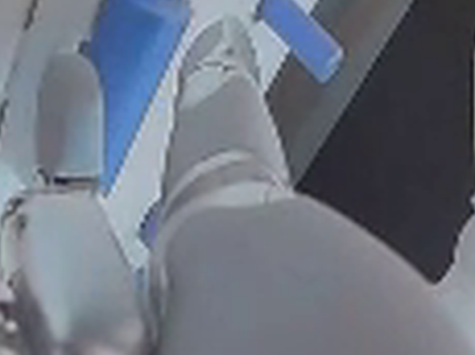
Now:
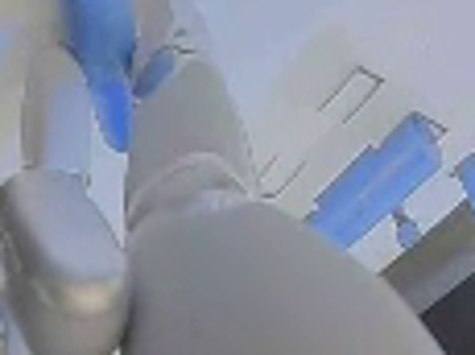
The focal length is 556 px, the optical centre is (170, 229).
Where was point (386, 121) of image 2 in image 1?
[85, 19]
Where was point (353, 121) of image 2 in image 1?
[36, 41]
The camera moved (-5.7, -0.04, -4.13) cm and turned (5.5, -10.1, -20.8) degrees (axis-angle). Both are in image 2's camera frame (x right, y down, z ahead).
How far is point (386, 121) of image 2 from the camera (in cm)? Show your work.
Match in image 1: (85, 19)
Lens distortion: too large to triangulate
Depth by eye: about 17.9 cm
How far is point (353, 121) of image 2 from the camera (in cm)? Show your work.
Match in image 1: (36, 41)
Lens distortion: too large to triangulate
Depth by eye: about 17.7 cm
